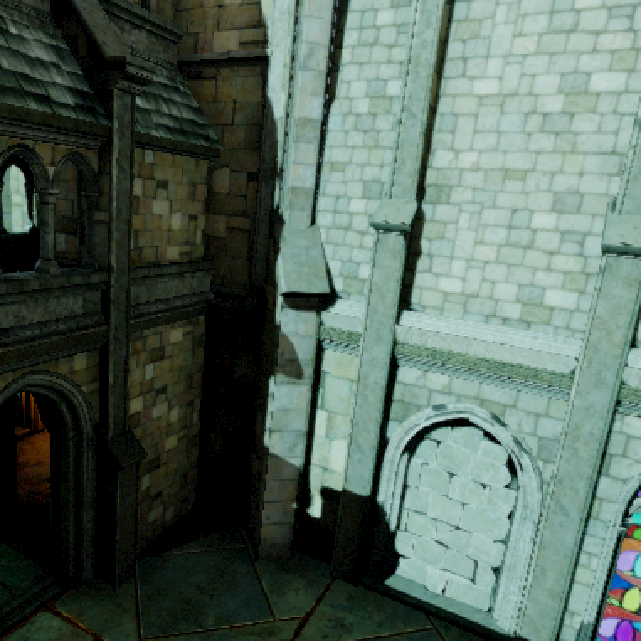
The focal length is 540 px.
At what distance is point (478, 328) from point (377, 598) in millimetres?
5627

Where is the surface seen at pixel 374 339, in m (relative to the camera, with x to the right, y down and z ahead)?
(0.90, 0.34, 9.96)

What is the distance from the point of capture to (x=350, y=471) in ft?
34.6

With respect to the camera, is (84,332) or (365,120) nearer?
(84,332)

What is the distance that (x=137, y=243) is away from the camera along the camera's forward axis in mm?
9367

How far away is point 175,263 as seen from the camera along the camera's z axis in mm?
10430

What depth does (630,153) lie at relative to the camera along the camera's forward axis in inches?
329

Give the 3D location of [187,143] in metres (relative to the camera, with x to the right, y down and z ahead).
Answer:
(-2.56, -3.34, 9.98)

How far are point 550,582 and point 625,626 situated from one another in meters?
1.60

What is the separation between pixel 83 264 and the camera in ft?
28.2

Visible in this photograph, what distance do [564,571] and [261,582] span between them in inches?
211

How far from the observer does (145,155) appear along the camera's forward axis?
30.2 feet

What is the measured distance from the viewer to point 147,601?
31.3 ft

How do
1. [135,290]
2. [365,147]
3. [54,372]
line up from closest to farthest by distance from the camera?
[54,372], [135,290], [365,147]

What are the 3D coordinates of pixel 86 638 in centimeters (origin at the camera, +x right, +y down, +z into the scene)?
(-394, 534, 851)

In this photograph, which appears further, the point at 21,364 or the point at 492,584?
the point at 492,584

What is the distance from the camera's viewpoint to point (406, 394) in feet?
33.6

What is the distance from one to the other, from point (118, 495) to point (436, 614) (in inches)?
250

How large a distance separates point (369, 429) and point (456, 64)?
6.53m

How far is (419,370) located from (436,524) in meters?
3.23

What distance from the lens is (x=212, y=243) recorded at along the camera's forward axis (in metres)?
11.7

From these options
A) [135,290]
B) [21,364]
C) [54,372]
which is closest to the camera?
[21,364]

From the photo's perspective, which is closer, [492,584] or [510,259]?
[510,259]
